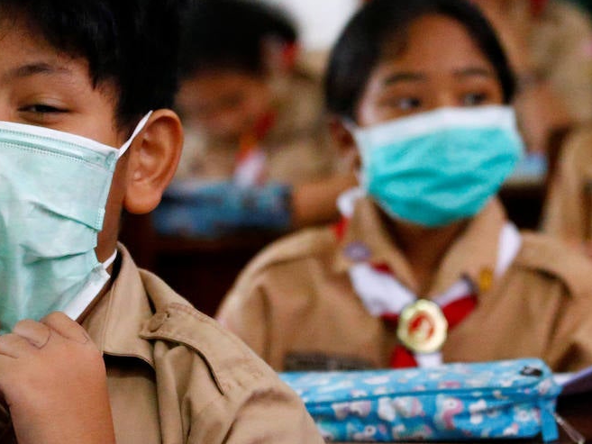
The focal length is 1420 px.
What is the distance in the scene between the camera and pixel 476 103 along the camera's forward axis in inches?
84.2

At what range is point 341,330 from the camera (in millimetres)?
2011

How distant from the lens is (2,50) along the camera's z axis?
45.7 inches

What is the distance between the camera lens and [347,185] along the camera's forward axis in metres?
3.33

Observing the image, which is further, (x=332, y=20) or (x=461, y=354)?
(x=332, y=20)

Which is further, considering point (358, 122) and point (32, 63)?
point (358, 122)

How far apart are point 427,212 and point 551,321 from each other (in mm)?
253

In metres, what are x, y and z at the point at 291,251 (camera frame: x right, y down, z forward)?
(-0.01, 0.04, 2.09)

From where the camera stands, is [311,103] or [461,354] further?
[311,103]

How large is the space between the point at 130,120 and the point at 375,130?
923mm

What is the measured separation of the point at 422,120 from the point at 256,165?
1921mm

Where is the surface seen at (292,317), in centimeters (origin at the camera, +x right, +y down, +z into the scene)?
(-1, 14, 204)

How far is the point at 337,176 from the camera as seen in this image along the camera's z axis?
3.59 meters

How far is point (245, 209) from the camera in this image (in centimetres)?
310

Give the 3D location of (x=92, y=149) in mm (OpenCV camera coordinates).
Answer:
(-171, -60, 1192)

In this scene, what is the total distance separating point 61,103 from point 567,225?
2.12 metres

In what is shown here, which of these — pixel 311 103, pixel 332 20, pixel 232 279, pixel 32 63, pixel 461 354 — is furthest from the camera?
pixel 332 20

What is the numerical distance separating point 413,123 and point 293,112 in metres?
2.10

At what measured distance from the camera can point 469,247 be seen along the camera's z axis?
2.02 metres

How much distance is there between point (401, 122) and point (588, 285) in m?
0.38

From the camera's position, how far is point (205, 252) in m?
2.98

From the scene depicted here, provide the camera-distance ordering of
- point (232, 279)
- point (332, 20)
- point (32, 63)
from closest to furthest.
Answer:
point (32, 63) → point (232, 279) → point (332, 20)

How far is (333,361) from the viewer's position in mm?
1879
